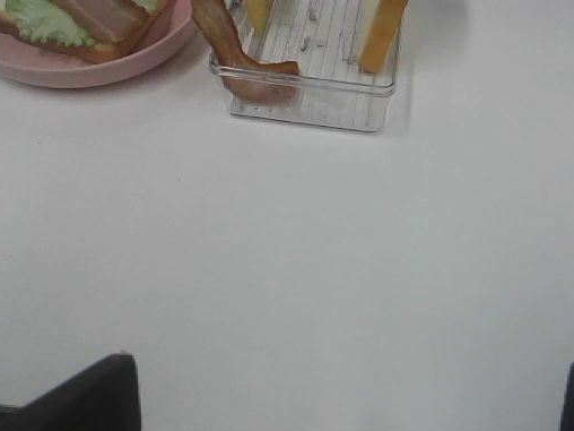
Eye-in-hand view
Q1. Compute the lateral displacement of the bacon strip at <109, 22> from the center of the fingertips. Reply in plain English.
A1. It comes to 18.1 centimetres to the left.

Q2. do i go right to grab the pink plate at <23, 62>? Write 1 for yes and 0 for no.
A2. 0

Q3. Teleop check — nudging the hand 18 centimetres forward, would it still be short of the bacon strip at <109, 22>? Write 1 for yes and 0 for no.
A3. 1

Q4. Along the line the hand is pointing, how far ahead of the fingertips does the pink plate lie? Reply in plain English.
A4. It's 36.5 centimetres.

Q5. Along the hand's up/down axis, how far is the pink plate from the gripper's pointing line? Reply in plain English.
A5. 5.1 centimetres up relative to the gripper axis.

